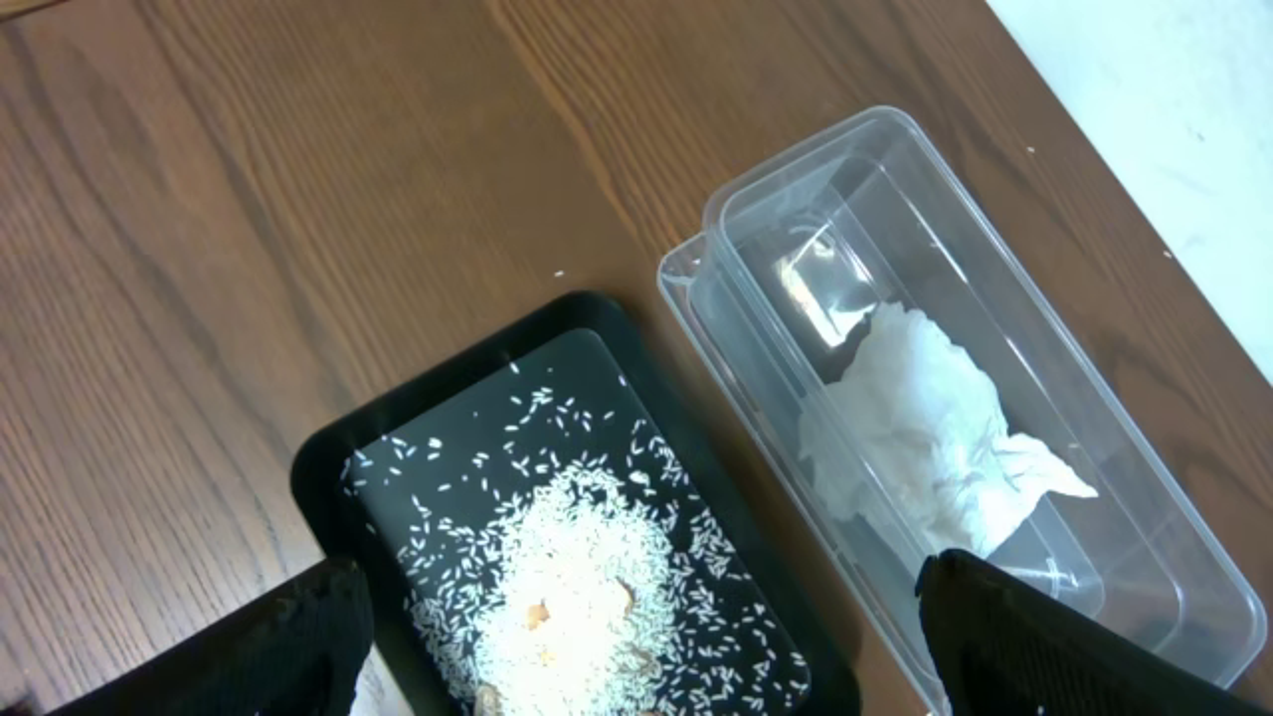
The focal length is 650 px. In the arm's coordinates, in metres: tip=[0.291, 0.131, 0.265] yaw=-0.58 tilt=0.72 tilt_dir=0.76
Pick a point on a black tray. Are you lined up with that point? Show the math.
Black tray: at (339, 510)
Going straight down, the gripper lands at: (542, 533)
Error right in the picture ≈ -0.109 m
Error up in the picture ≈ 0.011 m
Picture right, in the arm's axes = (cos(yaw), sin(yaw)) = (cos(-0.58), sin(-0.58)) = (0.836, -0.548)
Picture up, in the arm's axes = (-sin(yaw), cos(yaw)) = (0.548, 0.836)
Move = error right × picture right + error up × picture up = -0.109 × (0.836, -0.548) + 0.011 × (0.548, 0.836) = (-0.085, 0.069) m
Target = tip + move = (0.291, 0.131) + (-0.085, 0.069) = (0.206, 0.200) m
Distance to move = √((-0.085)² + 0.069²) = 0.109 m
Lined up (within 0.02 m)? 0.109 ≥ 0.02, so no
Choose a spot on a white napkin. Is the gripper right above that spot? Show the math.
White napkin: at (965, 476)
Going straight down, the gripper lands at: (542, 533)
Error right in the picture ≈ 0.238 m
Error up in the picture ≈ 0.033 m
Picture right, in the arm's axes = (cos(yaw), sin(yaw)) = (cos(-0.58), sin(-0.58)) = (0.836, -0.548)
Picture up, in the arm's axes = (-sin(yaw), cos(yaw)) = (0.548, 0.836)
Move = error right × picture right + error up × picture up = 0.238 × (0.836, -0.548) + 0.033 × (0.548, 0.836) = (0.217, -0.103) m
Target = tip + move = (0.291, 0.131) + (0.217, -0.103) = (0.508, 0.028) m
Distance to move = √(0.217² + (-0.103)²) = 0.240 m
Lined up (within 0.02 m)? 0.240 ≥ 0.02, so no
